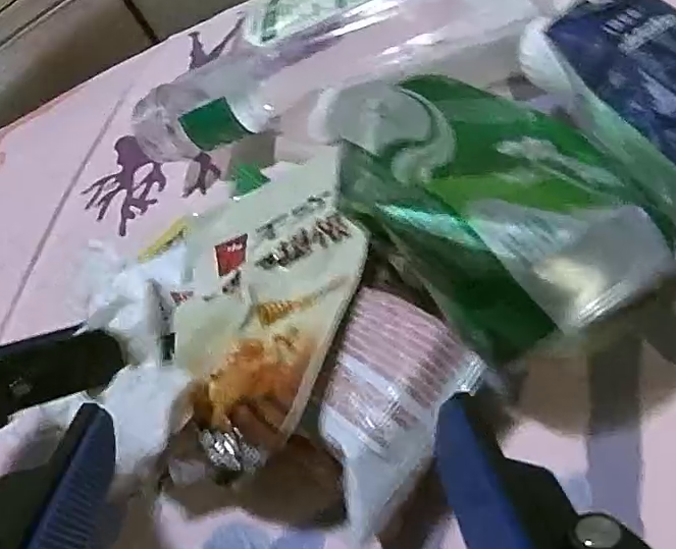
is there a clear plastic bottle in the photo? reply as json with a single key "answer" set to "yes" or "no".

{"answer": "yes"}

From the camera, how far is the pink-striped wrapper near (392, 377) in cm?

Roughly 15.6 cm.

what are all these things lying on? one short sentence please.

they're on a pale pink surface with purple printed designs.

For this image, is the camera closer to the snack bag near (269, 295) or not, when compared with the can near (504, 214)? Reply YES or NO.

NO.

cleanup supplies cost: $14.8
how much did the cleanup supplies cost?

$14.8

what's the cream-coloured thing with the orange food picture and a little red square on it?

a food packet

